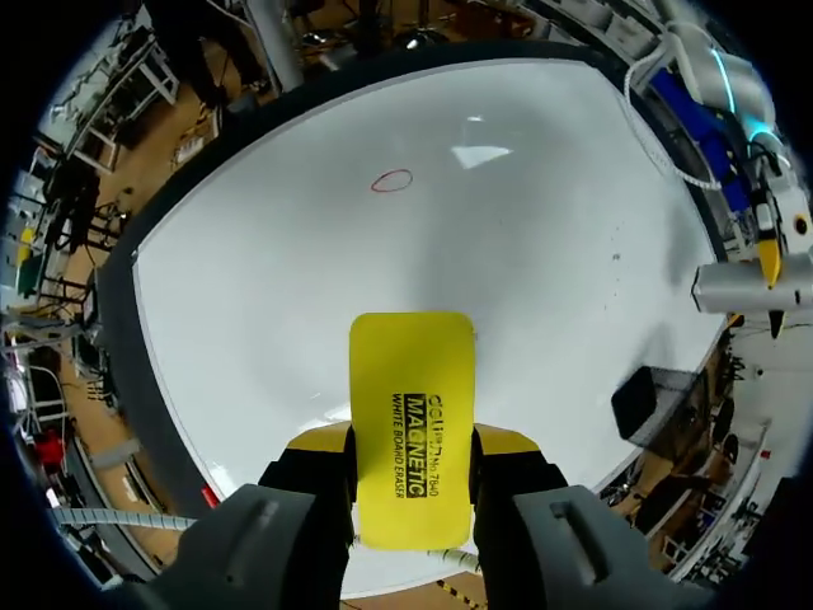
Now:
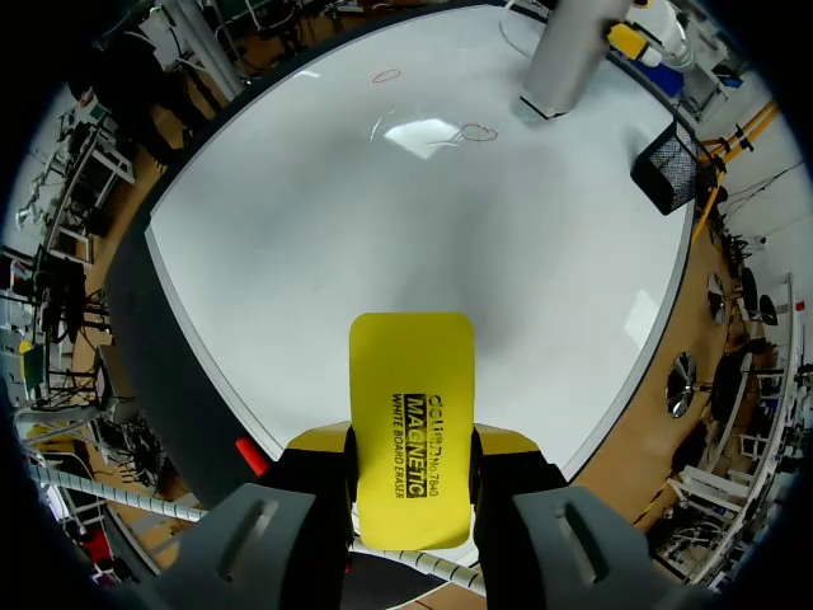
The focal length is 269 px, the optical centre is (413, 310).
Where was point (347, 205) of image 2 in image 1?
[295, 380]
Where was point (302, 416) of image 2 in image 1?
hidden
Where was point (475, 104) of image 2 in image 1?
[477, 277]
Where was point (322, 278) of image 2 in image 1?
[267, 432]
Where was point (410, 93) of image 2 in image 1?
[407, 231]
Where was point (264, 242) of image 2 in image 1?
[226, 374]
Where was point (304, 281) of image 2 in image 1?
[254, 426]
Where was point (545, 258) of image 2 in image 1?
hidden
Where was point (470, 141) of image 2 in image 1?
hidden
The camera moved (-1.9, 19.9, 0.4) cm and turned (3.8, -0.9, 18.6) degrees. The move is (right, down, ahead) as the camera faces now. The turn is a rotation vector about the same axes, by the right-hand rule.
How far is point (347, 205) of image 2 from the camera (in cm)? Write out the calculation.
In image 1: (295, 380)
Lens distortion: too large to triangulate
Depth ≈ 21.4 cm
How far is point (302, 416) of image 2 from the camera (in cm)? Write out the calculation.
In image 1: hidden, so can't triangulate
Depth ≈ 19.1 cm
